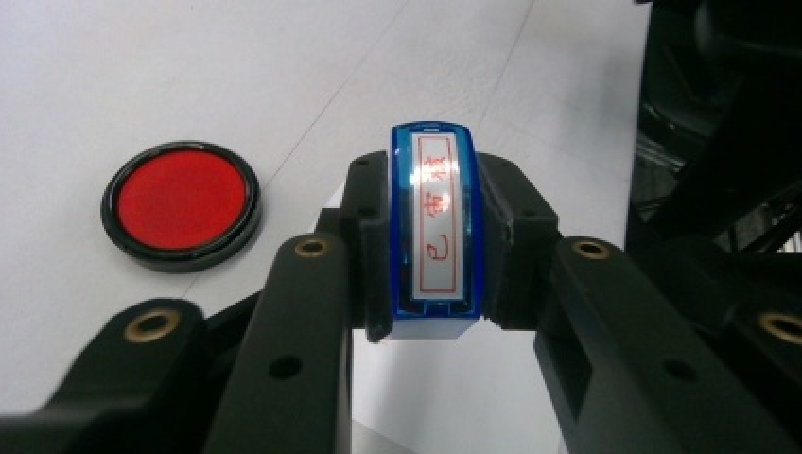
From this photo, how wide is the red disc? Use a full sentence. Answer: The breadth of the red disc is about 55 mm.
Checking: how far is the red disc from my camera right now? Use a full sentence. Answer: From the lens, the red disc is about 195 mm away.
